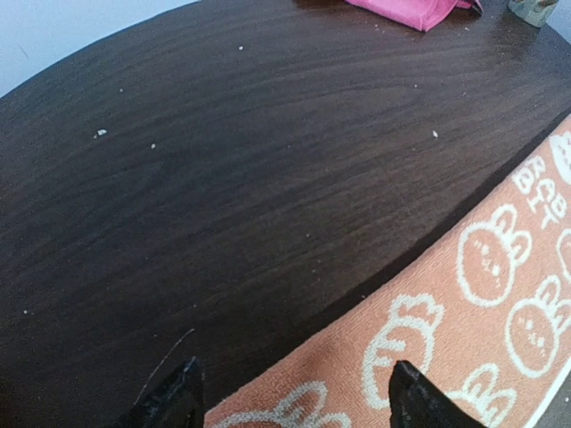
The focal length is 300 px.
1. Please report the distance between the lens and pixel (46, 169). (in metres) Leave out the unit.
0.180
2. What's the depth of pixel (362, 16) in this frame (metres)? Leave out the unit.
0.267
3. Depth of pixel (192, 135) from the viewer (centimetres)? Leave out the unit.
19.1
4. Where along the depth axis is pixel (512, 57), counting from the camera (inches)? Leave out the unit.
10.3
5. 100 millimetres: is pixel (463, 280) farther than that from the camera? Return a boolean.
true
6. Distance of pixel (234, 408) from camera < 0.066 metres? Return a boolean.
false
